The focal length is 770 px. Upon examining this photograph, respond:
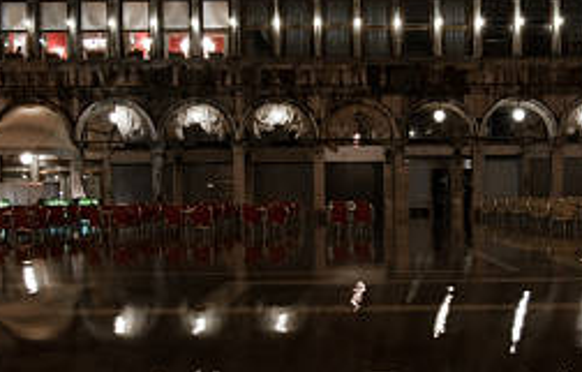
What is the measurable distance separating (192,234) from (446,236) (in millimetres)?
6824

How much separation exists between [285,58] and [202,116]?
161 inches

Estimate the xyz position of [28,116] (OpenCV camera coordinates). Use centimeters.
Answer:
(-714, -189, 2169)

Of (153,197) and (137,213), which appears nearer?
(137,213)

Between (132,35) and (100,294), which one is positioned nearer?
(100,294)

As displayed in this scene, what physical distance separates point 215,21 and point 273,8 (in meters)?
2.28

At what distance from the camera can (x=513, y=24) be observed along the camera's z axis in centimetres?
2659

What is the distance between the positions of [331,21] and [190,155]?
23.0ft

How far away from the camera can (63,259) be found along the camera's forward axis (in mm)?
15527

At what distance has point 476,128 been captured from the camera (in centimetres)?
2617

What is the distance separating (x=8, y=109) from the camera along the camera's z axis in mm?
26575

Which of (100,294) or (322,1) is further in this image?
(322,1)

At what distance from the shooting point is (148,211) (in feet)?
64.9

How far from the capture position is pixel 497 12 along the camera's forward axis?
27.6 metres

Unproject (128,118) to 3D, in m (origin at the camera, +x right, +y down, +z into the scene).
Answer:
(-5.81, -2.40, 28.28)

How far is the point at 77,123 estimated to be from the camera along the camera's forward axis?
87.2 feet

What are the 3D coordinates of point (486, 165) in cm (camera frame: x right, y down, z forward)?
(743, -78, 2885)

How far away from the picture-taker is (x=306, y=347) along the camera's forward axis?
24.6ft

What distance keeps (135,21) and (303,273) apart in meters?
17.4

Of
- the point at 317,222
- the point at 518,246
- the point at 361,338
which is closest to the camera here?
the point at 361,338

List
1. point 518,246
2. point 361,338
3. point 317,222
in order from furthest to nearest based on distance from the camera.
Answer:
1. point 317,222
2. point 518,246
3. point 361,338

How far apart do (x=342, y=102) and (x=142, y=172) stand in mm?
7918

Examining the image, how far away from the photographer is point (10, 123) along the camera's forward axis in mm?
20703
